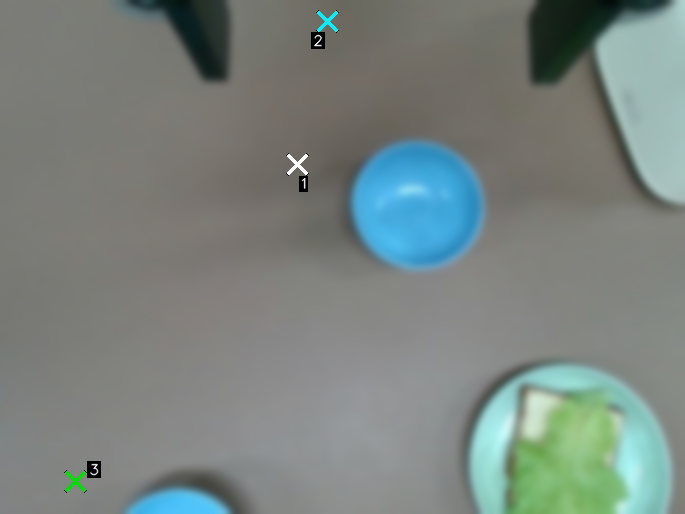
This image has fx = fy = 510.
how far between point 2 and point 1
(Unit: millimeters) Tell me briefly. A straight line from point 2 to point 1 would be 184 mm long.
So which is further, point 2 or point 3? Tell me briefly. When point 2 and point 3 are compared by camera distance, the farther is point 2.
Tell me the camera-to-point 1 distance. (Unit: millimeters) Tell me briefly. Point 1 sits 588 mm from the camera.
